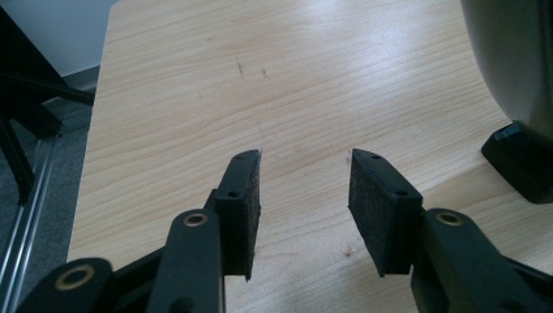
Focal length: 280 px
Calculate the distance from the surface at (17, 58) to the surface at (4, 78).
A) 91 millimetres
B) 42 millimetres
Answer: A)
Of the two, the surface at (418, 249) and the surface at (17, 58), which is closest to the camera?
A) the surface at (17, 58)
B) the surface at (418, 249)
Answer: B)
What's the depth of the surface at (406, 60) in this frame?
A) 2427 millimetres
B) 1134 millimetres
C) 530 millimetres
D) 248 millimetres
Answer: D)
